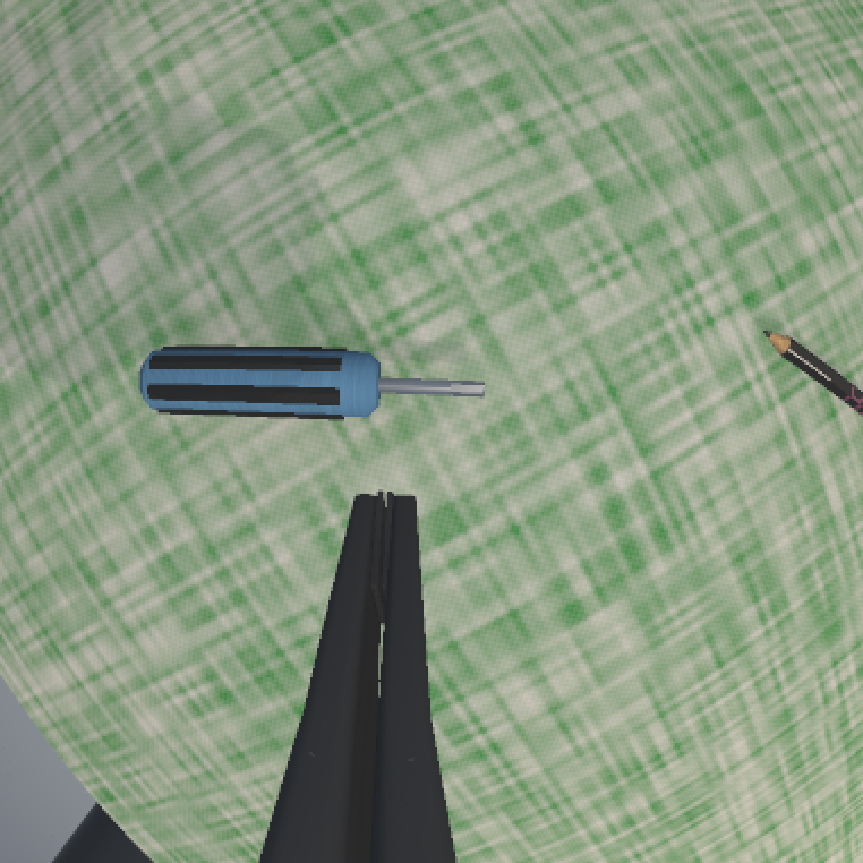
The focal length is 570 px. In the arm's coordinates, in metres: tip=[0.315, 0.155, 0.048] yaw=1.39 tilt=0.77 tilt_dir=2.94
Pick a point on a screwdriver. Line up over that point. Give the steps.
Screwdriver: pixel (277, 381)
Where the gripper would land, going straight down: (403, 465)
Gap right in the image: about -0.033 m
Gap up in the image: about 0.027 m
Image right, in the arm's axes = (cos(yaw), sin(yaw)) = (cos(1.39), sin(1.39)) = (0.180, 0.984)
Image up, in the arm's axes = (-sin(yaw), cos(yaw)) = (-0.984, 0.180)
Move = gap right * image right + gap up * image up = -0.033 * (0.180, 0.984) + 0.027 * (-0.984, 0.180) = (-0.033, -0.028) m
Goal = tip + move = (0.315, 0.155) + (-0.033, -0.028) = (0.282, 0.127) m
Length of the move = sqrt((-0.033)^2 + (-0.028)^2) = 0.043 m
Lined up before the move (within 0.02 m)? 0.043 >= 0.02, so no
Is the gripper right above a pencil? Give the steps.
Pencil: pixel (855, 399)
Where the gripper would land, going straight down: (403, 465)
Gap right in the image: about 0.164 m
Gap up in the image: about 0.023 m
Image right, in the arm's axes = (cos(yaw), sin(yaw)) = (cos(1.39), sin(1.39)) = (0.180, 0.984)
Image up, in the arm's axes = (-sin(yaw), cos(yaw)) = (-0.984, 0.180)
Move = gap right * image right + gap up * image up = 0.164 * (0.180, 0.984) + 0.023 * (-0.984, 0.180) = (0.007, 0.166) m
Goal = tip + move = (0.315, 0.155) + (0.007, 0.166) = (0.322, 0.321) m
Length of the move = sqrt(0.007^2 + 0.166^2) = 0.166 m
Lined up (within 0.02 m)? 0.166 >= 0.02, so no
